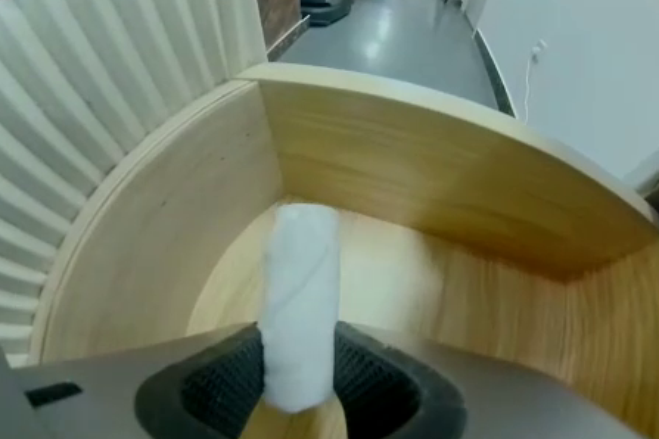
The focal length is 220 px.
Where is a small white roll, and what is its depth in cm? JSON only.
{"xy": [302, 260], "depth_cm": 9.2}
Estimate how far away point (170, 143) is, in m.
0.084
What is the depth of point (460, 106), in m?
0.073
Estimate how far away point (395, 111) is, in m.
0.082
